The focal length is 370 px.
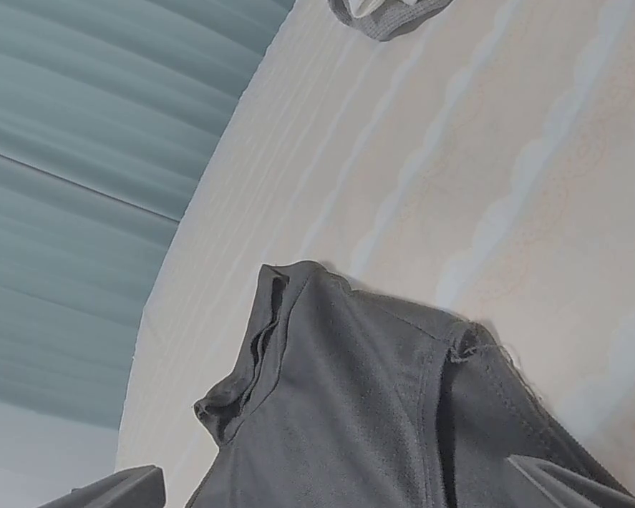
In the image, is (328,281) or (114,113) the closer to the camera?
(328,281)

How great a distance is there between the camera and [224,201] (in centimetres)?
70.3

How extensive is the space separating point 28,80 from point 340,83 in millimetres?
1495

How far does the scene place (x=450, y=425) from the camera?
0.413ft

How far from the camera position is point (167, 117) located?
139.3 centimetres

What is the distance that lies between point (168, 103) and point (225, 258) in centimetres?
113.2

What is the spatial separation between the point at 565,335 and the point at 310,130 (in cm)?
35.2

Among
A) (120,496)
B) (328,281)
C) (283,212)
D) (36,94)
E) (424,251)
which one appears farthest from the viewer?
(36,94)

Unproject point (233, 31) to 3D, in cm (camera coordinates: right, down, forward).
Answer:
(-32.0, -85.3, 130.0)

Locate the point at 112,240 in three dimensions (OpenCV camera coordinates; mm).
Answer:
(-933, -74, 1573)

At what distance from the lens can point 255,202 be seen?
1.652ft

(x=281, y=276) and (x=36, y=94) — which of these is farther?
(x=36, y=94)

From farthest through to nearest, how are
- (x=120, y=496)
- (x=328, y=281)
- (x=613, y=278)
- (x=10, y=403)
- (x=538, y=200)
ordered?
(x=10, y=403) > (x=328, y=281) > (x=538, y=200) > (x=613, y=278) > (x=120, y=496)

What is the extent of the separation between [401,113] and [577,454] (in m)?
0.23

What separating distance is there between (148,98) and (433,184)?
1474 mm

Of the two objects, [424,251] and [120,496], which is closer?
[120,496]

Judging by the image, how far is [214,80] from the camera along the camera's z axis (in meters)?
1.37

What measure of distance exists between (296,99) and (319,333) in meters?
0.41

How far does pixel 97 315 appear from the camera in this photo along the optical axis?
5.693 ft

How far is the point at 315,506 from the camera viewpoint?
17.0 cm

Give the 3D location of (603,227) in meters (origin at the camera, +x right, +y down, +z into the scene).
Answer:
(0.099, -0.011, 0.109)

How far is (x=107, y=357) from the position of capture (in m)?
1.88

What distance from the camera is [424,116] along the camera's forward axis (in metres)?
0.23
